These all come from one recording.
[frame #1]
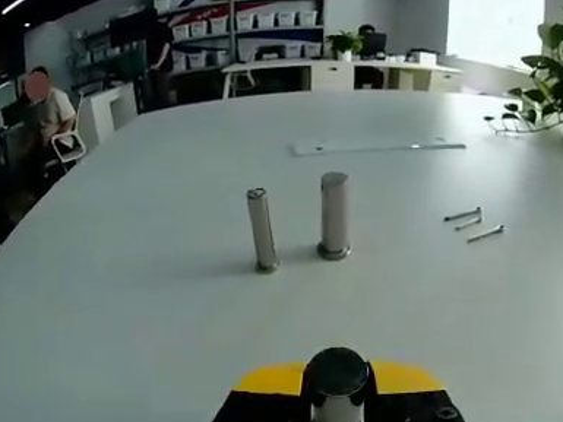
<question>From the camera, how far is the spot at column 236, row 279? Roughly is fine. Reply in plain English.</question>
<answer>That's 0.23 metres.</answer>
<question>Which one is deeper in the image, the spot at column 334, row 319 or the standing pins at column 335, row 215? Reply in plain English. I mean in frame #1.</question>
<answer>I think the standing pins at column 335, row 215.</answer>
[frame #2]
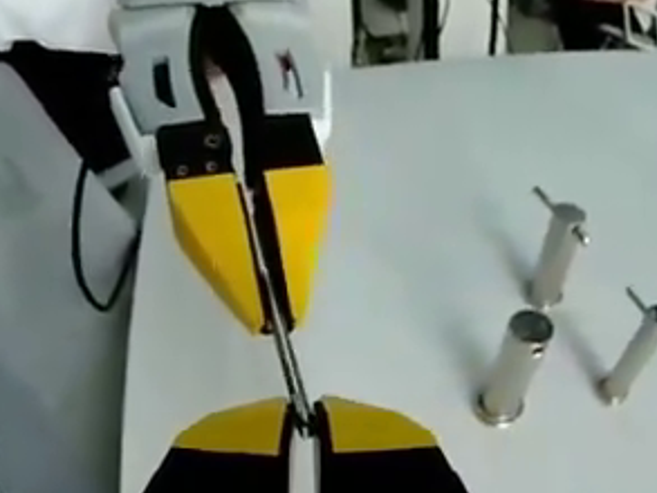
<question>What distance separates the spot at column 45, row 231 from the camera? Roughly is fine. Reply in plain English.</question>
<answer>0.26 metres.</answer>
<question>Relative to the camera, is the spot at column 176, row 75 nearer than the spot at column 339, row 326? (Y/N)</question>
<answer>Y.</answer>
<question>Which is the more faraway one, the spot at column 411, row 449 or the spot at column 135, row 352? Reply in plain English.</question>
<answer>It would be the spot at column 135, row 352.</answer>
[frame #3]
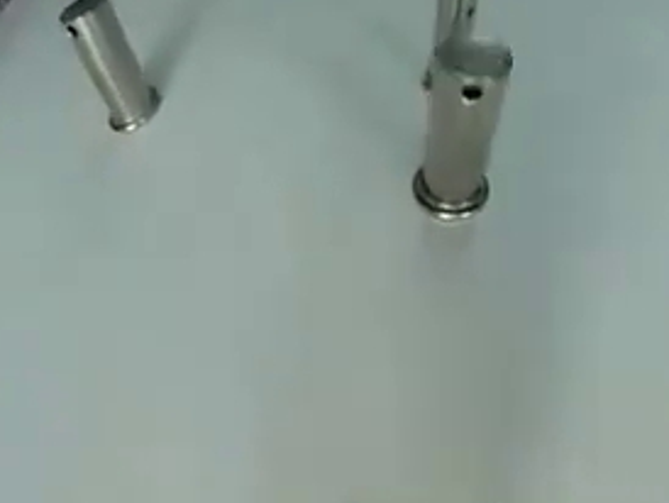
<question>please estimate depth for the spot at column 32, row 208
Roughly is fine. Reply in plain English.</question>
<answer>Around 0.21 metres.</answer>
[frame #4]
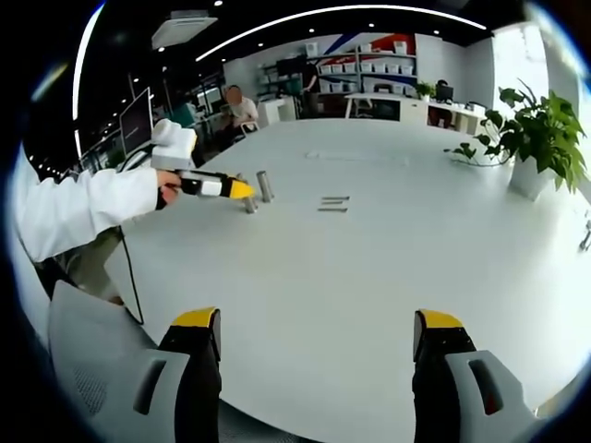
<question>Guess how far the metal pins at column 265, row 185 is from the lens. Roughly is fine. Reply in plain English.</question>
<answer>About 0.38 metres from the camera.</answer>
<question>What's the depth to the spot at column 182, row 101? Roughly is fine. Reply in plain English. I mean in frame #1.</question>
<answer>Its depth is about 4.89 metres.</answer>
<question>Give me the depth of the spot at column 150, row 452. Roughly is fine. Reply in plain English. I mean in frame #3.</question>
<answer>Around 0.15 metres.</answer>
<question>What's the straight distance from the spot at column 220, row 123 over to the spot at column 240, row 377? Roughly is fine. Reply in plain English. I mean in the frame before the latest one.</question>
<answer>It comes to 0.11 metres.</answer>
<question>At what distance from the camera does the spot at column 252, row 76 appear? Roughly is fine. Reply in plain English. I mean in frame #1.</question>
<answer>I'd say 4.35 metres.</answer>
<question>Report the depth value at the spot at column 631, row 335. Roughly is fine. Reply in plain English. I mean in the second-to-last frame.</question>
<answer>Roughly 0.15 metres from the viewpoint.</answer>
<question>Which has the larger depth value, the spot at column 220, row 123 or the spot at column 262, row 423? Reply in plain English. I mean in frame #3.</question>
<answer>The spot at column 220, row 123, I'd say.</answer>
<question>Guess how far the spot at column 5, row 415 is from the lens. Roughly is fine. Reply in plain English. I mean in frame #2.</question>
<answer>Somewhere near 0.19 metres.</answer>
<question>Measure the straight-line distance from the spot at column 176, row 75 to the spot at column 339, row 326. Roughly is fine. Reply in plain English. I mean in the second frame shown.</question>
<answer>About 0.17 metres, straight-line.</answer>
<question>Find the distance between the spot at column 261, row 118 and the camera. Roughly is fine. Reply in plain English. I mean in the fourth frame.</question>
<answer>The camera is 3.16 metres from the spot at column 261, row 118.</answer>
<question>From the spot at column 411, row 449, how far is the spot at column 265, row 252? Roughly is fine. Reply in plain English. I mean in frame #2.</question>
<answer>I'd say 0.07 metres.</answer>
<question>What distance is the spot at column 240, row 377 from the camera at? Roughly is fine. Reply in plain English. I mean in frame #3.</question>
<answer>The depth is 0.16 metres.</answer>
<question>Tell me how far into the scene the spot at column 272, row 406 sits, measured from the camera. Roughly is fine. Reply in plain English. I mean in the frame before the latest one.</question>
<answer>It's about 0.15 metres away.</answer>
